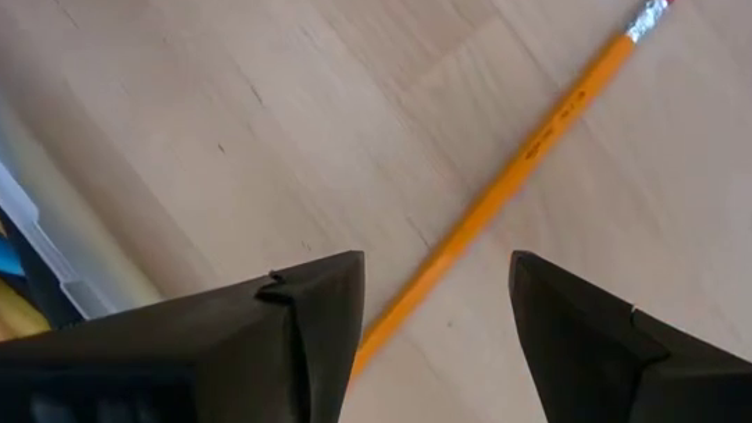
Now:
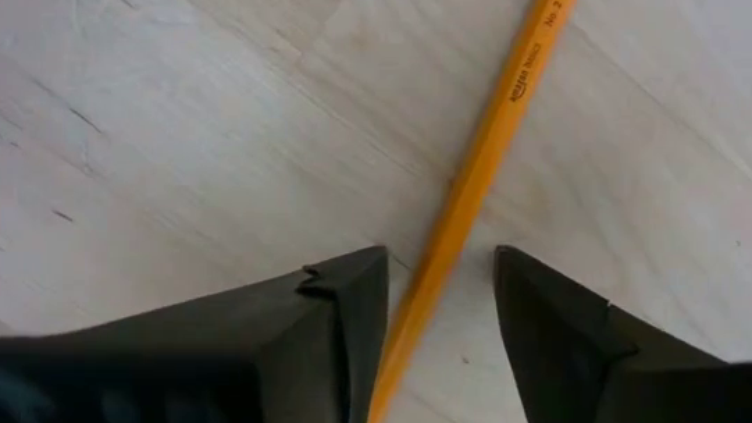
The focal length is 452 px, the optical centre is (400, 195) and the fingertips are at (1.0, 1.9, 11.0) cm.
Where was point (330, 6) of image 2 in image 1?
[427, 66]
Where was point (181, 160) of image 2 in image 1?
[306, 138]
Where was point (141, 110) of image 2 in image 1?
[292, 100]
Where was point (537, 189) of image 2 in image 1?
[528, 221]
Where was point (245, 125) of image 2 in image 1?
[353, 127]
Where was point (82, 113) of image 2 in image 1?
[256, 92]
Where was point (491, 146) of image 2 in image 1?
[504, 185]
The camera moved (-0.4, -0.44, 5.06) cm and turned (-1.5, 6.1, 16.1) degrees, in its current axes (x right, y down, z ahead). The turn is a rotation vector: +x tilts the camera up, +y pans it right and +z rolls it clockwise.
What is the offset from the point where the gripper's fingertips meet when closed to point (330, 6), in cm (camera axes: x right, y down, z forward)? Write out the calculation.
Match in image 1: (427, 66)
Lens distortion: small
With the camera's turn undone = (427, 66) rotated by (1.5, -6.1, -16.1) degrees = (341, 57)
Parallax in y = 57 - 6 = 51 px
Pixels from centre = 57 - 195 = -138 px
Depth = (focal length * move down - pixels from centre * move ahead) / parallax = (452 * (-0.44) - (-138) * 5.06) / 51 = (-198.88 - (-698.28)) / 51 = 499.4 / 51 = 9.8 cm
Right of the camera = (x - centre x) * depth / focal length = (330 - 400) * 9.8 / 452 = -1.5 cm
Down from the camera = (y - centre y) * depth / focal length = (6 - 195) * 9.8 / 452 = -4.1 cm
From the fingertips = (right, down, depth) - fingertips = (-1.5, -4.1, 9.8) - (1.0, 1.9, 11.0) = (-2.5, -6.0, -1.2) cm
Would the fingertips close on that exact spot? no
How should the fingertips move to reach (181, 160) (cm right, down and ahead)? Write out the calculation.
Match in image 1: (306, 138)
Lens distortion: small
With the camera's turn undone = (306, 138) rotated by (1.5, -6.1, -16.1) degrees = (240, 160)
Parallax in x = 240 - 181 = 59 px
Pixels from centre = 240 - 400 = -160 px
Depth = (focal length * move right - pixels from centre * move ahead) / parallax = (452 * (-0.4) - (-160) * 5.06) / 59 = (-180.8 - (-809.6)) / 59 = 628.8 / 59 = 10.7 cm
Right of the camera = (x - centre x) * depth / focal length = (181 - 400) * 10.7 / 452 = -5.2 cm
Down from the camera = (y - centre y) * depth / focal length = (160 - 195) * 10.7 / 452 = -0.8 cm
From the fingertips = (right, down, depth) - fingertips = (-5.2, -0.8, 10.7) - (1.0, 1.9, 11.0) = (-6.2, -2.7, -0.3) cm
Would the fingertips close on that exact spot? no
